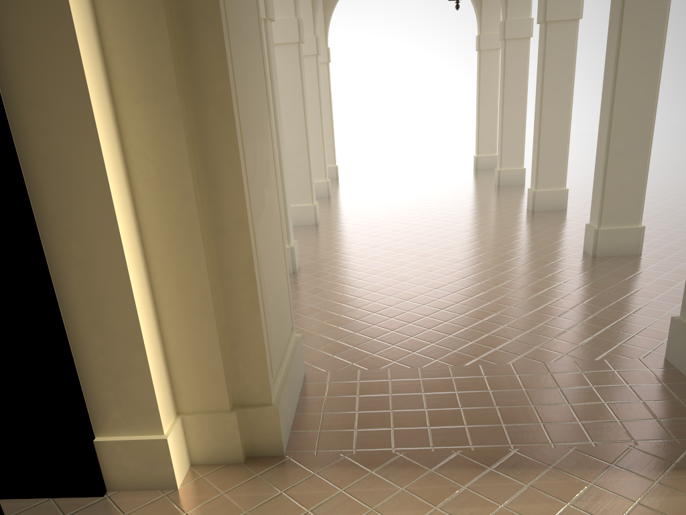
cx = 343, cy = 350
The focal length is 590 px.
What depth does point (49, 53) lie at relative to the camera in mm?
3177

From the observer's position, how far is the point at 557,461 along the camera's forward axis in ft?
13.9

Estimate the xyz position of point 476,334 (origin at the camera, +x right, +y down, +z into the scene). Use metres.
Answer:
(1.48, -0.18, 6.51)

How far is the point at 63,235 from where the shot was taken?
3578 mm

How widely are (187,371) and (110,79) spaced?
1.93m

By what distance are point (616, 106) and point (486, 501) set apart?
6.81m

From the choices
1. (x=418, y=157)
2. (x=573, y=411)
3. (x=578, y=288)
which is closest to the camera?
(x=573, y=411)

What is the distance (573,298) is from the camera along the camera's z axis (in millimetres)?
7371

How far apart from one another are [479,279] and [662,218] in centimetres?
518

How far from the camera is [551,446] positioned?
442cm

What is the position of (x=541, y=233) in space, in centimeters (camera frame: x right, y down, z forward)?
(363, -215, 1071)

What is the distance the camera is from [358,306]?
7656 millimetres

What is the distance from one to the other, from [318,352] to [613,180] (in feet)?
17.7

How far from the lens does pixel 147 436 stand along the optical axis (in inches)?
162

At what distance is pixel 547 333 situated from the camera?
6404 mm

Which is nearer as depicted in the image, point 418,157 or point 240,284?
point 240,284

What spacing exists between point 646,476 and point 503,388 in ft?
5.03

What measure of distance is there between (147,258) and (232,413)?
126 centimetres

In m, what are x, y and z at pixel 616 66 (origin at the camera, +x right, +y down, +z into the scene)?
(3.75, -3.90, 8.04)

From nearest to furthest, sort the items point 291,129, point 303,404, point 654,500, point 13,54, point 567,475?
point 13,54 < point 654,500 < point 567,475 < point 303,404 < point 291,129

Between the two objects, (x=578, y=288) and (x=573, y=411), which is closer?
(x=573, y=411)

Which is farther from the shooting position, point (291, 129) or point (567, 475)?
point (291, 129)

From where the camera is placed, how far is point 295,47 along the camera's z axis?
37.9ft
